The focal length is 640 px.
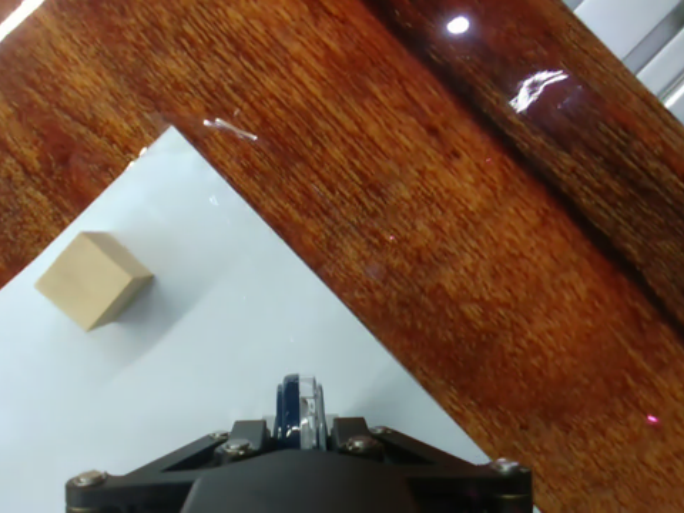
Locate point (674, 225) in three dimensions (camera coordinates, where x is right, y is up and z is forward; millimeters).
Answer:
(146, 14, 292)

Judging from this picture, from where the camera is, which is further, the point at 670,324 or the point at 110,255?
the point at 670,324

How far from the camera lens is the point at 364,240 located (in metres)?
0.29

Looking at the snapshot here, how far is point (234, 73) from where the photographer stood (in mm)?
291

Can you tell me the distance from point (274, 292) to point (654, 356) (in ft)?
0.56

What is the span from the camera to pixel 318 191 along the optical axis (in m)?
0.29

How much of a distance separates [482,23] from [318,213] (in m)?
0.11

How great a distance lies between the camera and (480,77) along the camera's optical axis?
290 millimetres

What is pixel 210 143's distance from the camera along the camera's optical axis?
29.2cm

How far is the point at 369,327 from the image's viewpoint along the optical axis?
29.4 centimetres

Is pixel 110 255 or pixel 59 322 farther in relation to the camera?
pixel 59 322

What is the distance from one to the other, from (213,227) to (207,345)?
55 mm

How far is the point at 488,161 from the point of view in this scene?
29.2cm

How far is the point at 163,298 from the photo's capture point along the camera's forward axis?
0.29 meters

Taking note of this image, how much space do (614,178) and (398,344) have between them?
0.395 ft

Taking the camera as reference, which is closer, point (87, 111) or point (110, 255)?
point (110, 255)

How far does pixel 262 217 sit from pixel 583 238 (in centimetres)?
14.4

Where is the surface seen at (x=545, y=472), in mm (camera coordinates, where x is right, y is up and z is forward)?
(91, -97, 295)

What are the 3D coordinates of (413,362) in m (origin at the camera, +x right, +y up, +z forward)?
(0.033, -0.048, 0.294)

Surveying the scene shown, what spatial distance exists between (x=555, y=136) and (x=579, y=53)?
0.04m

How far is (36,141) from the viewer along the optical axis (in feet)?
0.96
